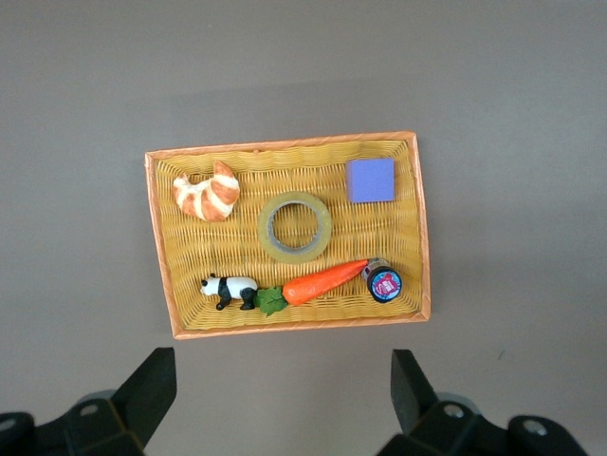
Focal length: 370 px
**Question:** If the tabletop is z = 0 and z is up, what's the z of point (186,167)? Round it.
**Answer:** roughly 1 in

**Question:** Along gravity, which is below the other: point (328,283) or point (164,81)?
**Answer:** point (164,81)

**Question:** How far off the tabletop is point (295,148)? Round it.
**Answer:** roughly 2 in

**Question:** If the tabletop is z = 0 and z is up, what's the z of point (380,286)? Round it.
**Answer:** roughly 3 in

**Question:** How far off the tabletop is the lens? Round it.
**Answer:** roughly 24 in

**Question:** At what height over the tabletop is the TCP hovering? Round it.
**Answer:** roughly 17 in

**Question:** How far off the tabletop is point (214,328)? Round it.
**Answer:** roughly 2 in

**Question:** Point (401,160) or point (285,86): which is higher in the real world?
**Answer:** point (401,160)

